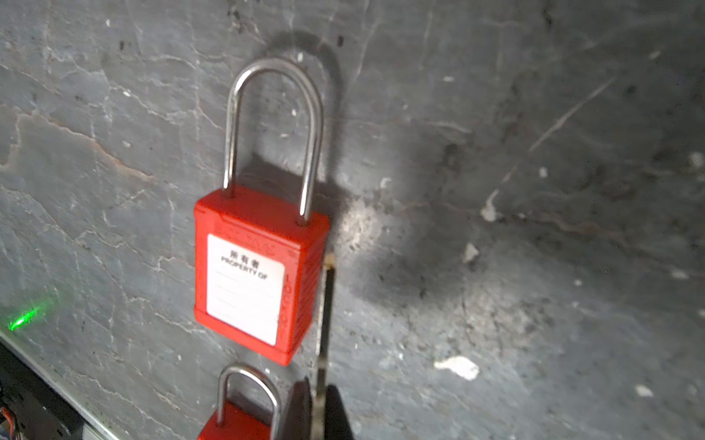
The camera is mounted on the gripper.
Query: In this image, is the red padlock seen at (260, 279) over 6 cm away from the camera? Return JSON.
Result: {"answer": true}
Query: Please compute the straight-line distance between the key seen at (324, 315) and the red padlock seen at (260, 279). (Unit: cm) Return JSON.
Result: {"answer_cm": 2.6}
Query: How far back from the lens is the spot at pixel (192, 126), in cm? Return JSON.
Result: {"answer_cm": 11.4}
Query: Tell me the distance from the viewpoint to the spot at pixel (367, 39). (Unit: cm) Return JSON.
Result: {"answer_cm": 8.8}
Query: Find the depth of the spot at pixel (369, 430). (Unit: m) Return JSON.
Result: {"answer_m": 0.141}
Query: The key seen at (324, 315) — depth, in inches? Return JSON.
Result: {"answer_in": 4.5}
